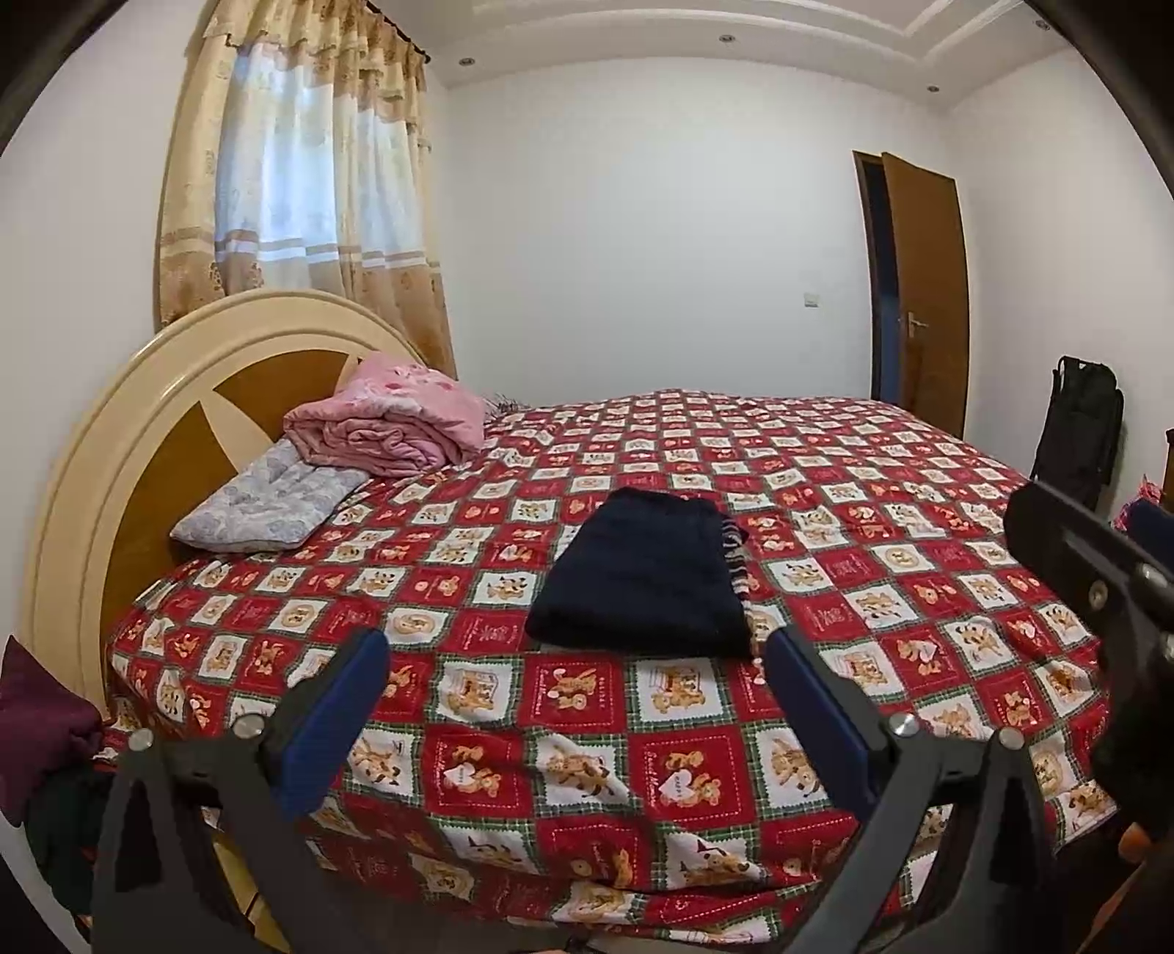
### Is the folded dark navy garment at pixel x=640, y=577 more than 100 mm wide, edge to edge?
Yes.

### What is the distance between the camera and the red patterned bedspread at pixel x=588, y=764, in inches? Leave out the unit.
11.9

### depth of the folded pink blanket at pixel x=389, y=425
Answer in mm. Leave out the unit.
998

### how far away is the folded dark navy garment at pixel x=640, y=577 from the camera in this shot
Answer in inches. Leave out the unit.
17.8

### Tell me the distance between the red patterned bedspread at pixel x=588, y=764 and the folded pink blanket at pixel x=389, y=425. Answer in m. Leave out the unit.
0.911

